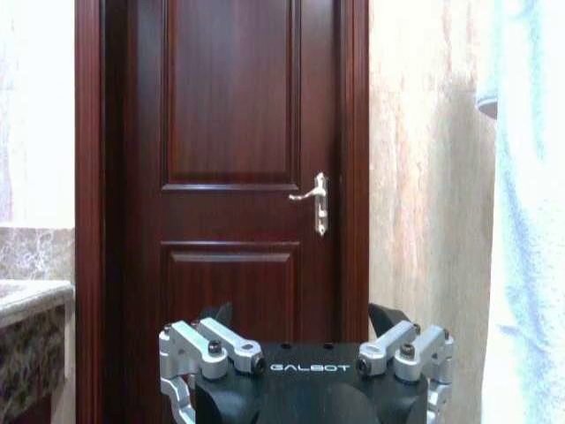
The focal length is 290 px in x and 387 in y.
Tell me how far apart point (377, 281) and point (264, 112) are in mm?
518

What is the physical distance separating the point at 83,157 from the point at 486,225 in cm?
114.2

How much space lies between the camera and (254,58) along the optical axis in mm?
924

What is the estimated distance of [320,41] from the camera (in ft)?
3.01

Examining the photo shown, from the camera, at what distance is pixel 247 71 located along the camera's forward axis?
92.5 centimetres

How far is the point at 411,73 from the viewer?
0.82 metres

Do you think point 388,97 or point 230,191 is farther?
point 230,191

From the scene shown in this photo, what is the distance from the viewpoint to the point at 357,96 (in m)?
0.81

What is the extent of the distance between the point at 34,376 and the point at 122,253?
30.5 centimetres

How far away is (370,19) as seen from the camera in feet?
2.71

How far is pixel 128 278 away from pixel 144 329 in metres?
0.13

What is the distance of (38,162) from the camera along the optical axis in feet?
2.69

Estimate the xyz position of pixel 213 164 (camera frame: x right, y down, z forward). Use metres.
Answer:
(-0.230, -0.124, 0.925)

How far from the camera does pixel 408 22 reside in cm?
82.2

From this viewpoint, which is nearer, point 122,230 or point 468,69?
point 468,69

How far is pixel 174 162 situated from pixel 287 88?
15.85 inches

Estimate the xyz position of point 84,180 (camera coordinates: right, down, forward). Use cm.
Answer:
(-56.3, -7.6, 80.8)

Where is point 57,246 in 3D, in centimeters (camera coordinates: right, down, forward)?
(-63.4, 6.1, 80.4)

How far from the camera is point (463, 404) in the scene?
31.52 inches

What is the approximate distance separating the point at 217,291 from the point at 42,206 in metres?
0.52

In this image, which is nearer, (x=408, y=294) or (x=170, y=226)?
(x=408, y=294)
